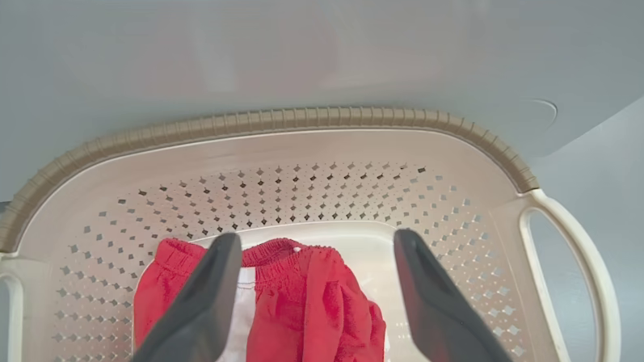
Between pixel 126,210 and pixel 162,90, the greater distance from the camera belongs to pixel 126,210.
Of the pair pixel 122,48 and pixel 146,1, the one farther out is pixel 122,48.
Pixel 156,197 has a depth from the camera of 0.238m.
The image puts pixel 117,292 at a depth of 0.261m.
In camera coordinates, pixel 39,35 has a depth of 0.134m.
